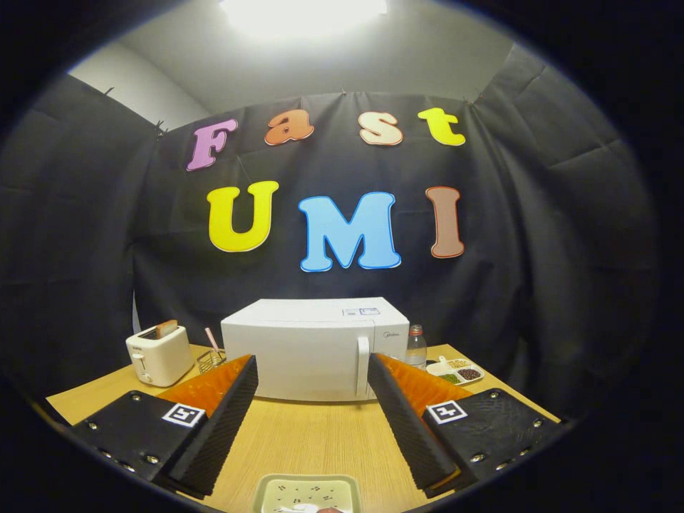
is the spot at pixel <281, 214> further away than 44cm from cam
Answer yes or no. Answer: Yes.
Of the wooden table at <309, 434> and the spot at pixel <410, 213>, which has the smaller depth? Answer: wooden table at <309, 434>
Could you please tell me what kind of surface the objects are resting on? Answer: They are resting on a light wooden tabletop.
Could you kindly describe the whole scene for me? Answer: A white microwave stands on a light wooden table, with a white toaster to its left and a bottle and a tray of small food items to its right. Two dark gripper jaws with orange parts reach in from the sides, and a pale tray sits at the bottom of the view. Behind the table, black curtains carry large colourful letters reading "Fast UMI".
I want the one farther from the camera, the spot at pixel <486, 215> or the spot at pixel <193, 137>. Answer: spot at pixel <193, 137>
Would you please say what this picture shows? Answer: It shows a gripper's two jaws in front of a white microwave on a wooden table, with colourful letters on a black curtain behind.
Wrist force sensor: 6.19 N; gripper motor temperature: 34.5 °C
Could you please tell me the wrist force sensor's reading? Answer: The wrist force sensor reads 6.19 N.
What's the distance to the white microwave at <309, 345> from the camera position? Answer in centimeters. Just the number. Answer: 42.4
